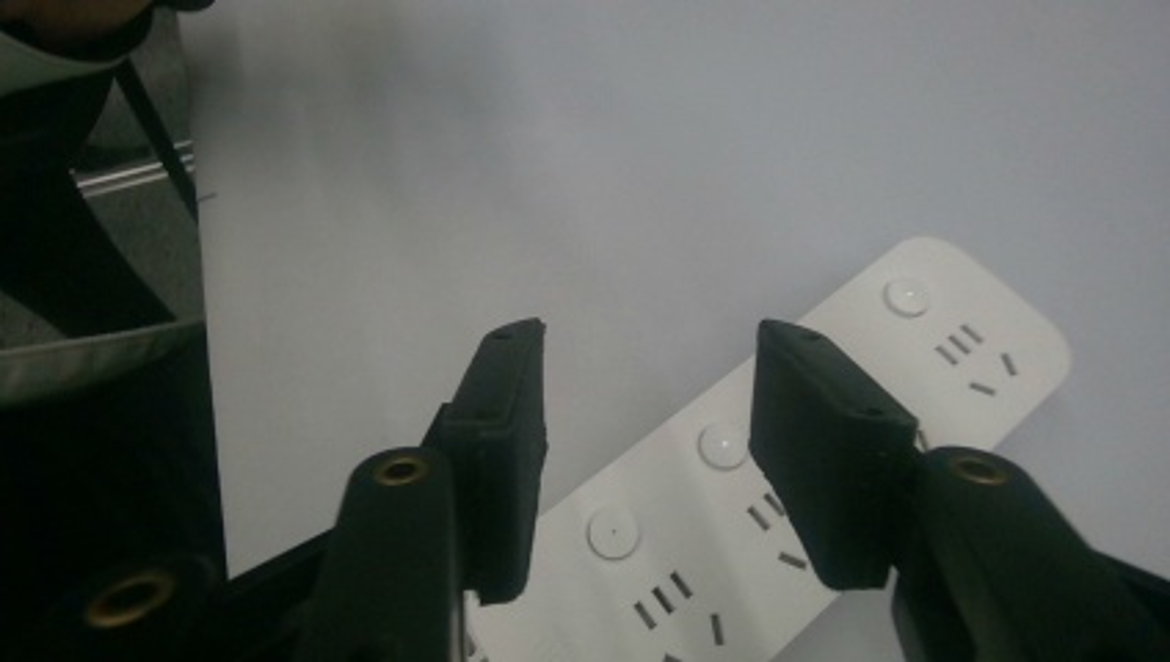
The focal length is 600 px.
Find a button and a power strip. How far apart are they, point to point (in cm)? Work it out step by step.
Button: pixel (616, 533), depth ≈ 17.1 cm
Power strip: pixel (671, 580), depth ≈ 16.7 cm
Gap in the image plane ≈ 1.9 cm
Depth gap = 17.1 - 16.7 = 0.4 cm
Distance = sqrt(gap in the image plane^2 + depth gap^2) = sqrt(1.9^2 + 0.4^2) = 1.9 cm
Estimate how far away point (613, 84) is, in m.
0.301
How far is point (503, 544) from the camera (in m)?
0.074
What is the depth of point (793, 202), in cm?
26.6
